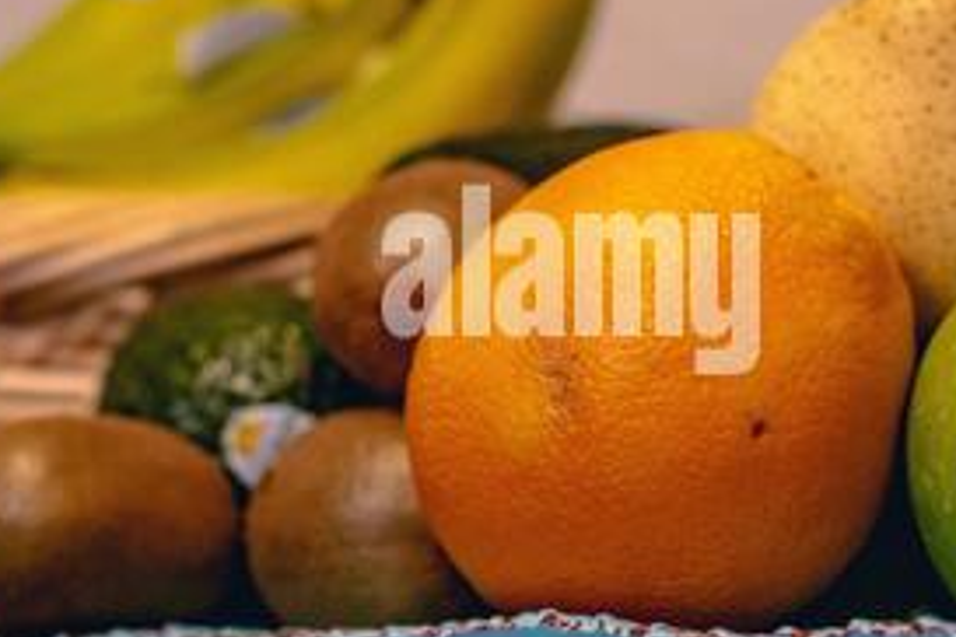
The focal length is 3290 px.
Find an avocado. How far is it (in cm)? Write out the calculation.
Location: (222, 362)
Edges: (106, 376), (323, 351)
Size in pixels = √((323 - 106)² + (376 - 351)²) = 218 px
Actual size ≈ 4.3 cm
Distance from the camera = focal length × actual size / size in pixels = 3290 × 4.3 / 218 = 64.9 cm
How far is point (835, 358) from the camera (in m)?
0.54
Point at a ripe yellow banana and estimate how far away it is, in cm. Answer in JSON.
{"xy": [453, 36], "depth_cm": 86.6}
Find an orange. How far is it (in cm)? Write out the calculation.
Location: (667, 428)
Edges: (463, 572), (887, 246)
Size in pixels = √((887 - 463)² + (572 - 246)²) = 535 px
Actual size ≈ 8.8 cm
Distance from the camera = focal length × actual size / size in pixels = 3290 × 8.8 / 535 = 54.1 cm
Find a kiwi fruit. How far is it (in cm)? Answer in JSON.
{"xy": [78, 526], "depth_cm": 60.5}
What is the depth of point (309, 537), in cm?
58.9
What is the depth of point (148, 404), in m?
0.65
